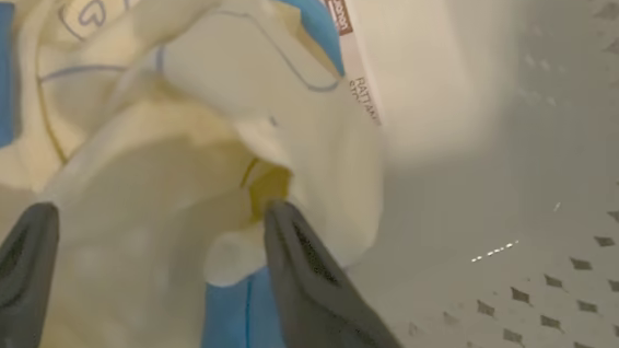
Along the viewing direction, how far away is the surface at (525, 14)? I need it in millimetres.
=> around 229 mm
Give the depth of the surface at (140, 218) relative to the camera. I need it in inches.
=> around 4.8 in
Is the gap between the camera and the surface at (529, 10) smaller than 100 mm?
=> no
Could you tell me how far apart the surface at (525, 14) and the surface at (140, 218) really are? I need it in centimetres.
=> around 17.7 cm
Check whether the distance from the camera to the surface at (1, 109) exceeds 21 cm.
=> no
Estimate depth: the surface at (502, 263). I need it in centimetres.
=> around 24.6 cm
